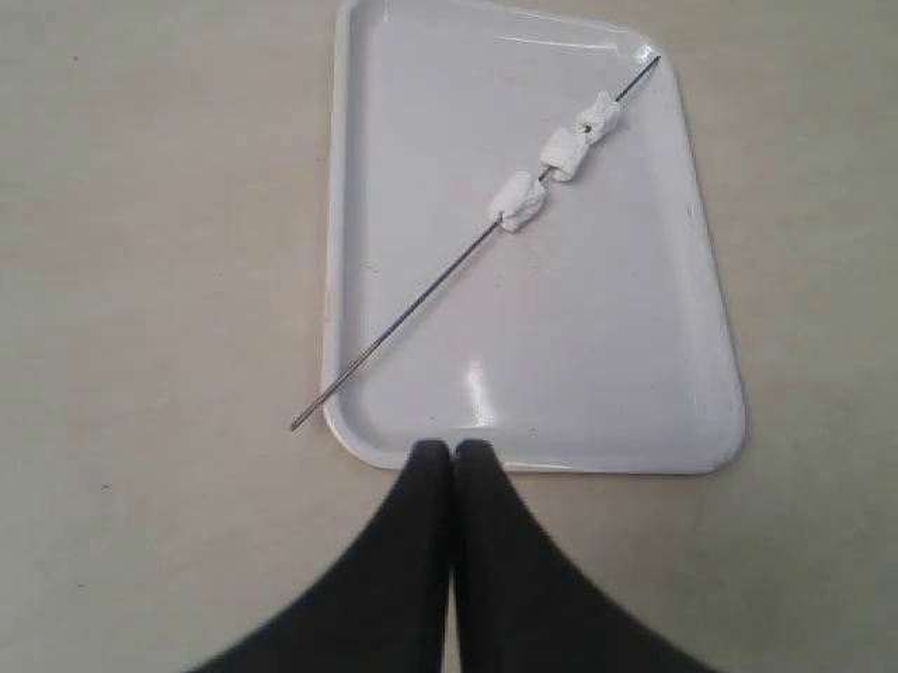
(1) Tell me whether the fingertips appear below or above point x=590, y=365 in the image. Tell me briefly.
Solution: The fingertips appear below point x=590, y=365 in the image.
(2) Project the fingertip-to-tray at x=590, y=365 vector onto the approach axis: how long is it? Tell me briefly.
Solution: 19.8 centimeters forward.
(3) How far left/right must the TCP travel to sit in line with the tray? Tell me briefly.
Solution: Best guess: 6.7 centimeters to the right.
